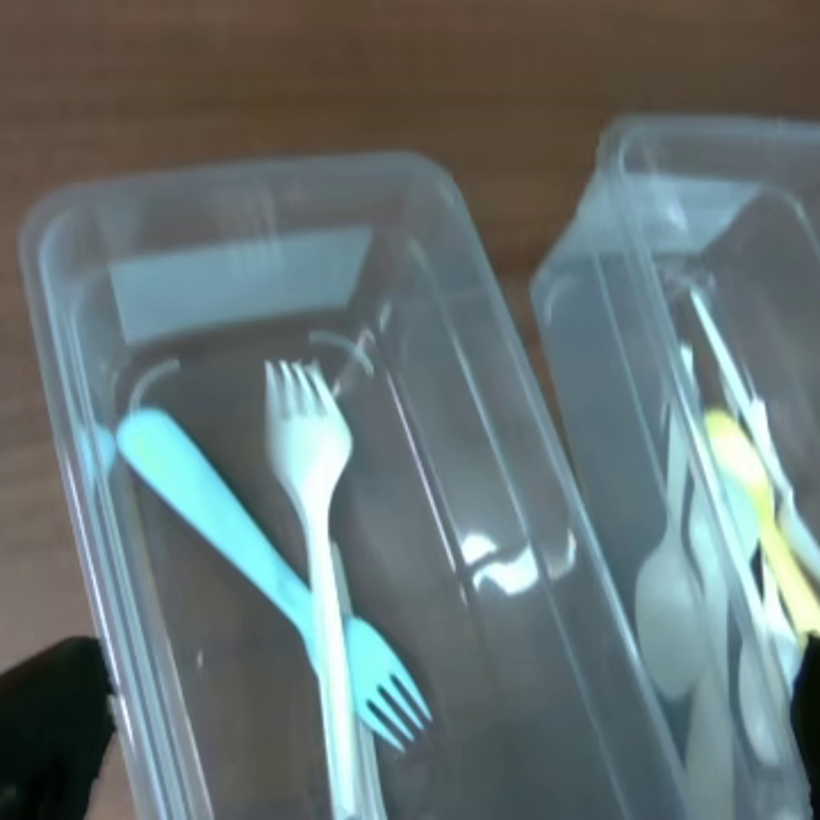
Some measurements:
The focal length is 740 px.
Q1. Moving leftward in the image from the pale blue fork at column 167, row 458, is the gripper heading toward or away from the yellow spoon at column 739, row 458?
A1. away from

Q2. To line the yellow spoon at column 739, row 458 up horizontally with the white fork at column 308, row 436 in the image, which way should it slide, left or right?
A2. left

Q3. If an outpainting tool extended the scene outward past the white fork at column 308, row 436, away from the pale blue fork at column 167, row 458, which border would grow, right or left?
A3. right

